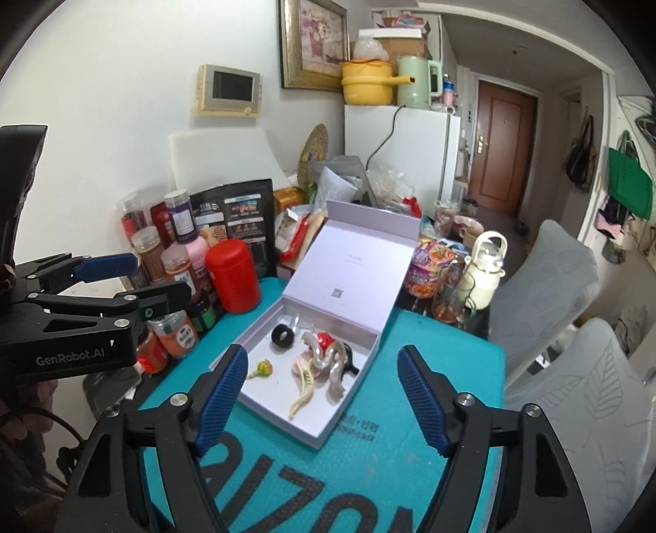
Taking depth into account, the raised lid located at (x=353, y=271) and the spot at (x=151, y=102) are 0.621 m apart.
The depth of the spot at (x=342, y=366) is 0.410 m.
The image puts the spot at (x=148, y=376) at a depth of 0.417 m.
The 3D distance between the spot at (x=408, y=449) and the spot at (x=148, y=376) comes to 0.521 m.
